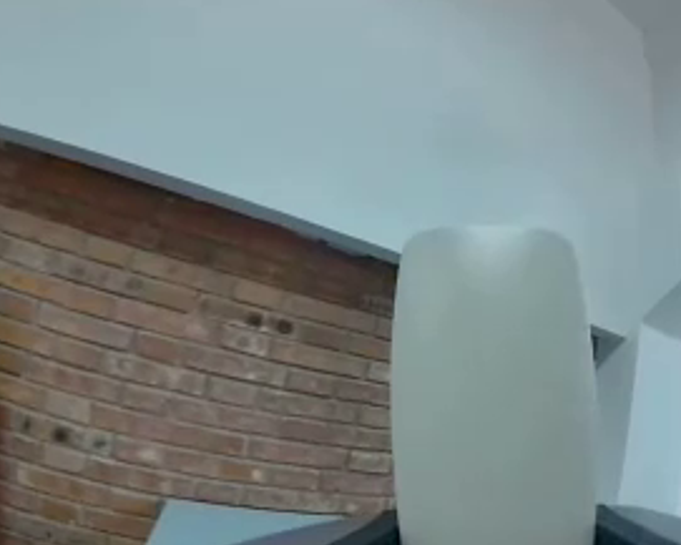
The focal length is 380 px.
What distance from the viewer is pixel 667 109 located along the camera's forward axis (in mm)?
1216

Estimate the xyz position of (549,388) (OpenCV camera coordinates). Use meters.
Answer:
(0.053, 0.030, 0.085)

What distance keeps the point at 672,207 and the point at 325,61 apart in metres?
1.204

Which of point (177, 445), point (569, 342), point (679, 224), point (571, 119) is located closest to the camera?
point (569, 342)

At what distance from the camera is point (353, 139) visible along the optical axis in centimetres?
93.7

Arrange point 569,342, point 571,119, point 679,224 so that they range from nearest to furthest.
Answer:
1. point 569,342
2. point 679,224
3. point 571,119

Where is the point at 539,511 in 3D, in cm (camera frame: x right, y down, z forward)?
(4.7, 6.2, 7.6)

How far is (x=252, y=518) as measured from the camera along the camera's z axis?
79.3 centimetres

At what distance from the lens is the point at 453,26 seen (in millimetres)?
1088

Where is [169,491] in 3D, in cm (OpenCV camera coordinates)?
(-42.2, 47.3, 82.0)

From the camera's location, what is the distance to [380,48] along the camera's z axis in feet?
3.310

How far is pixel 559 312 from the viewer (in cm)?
9.0

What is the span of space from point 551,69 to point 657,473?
5.062 ft

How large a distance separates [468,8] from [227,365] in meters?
1.289

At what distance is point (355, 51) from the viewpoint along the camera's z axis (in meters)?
0.987

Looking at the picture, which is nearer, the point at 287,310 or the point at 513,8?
the point at 287,310

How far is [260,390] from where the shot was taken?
0.912m

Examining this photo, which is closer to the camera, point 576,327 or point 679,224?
point 576,327

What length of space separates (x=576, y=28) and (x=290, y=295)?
154.0 centimetres

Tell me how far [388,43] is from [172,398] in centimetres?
104.3

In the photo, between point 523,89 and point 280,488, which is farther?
point 523,89

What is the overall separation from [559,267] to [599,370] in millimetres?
1353

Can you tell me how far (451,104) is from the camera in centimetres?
102.7
